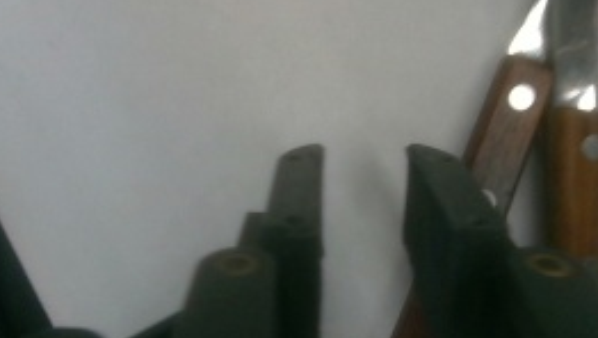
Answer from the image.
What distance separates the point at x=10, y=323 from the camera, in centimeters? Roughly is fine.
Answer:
About 15 centimeters.
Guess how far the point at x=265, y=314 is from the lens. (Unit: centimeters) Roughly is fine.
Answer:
About 6 centimeters.
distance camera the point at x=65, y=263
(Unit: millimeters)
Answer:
About 144 millimeters.
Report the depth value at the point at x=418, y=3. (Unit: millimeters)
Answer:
About 130 millimeters.
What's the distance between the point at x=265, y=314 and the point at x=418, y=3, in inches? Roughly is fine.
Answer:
About 4 inches.
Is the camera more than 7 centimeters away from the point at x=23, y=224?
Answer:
Yes.
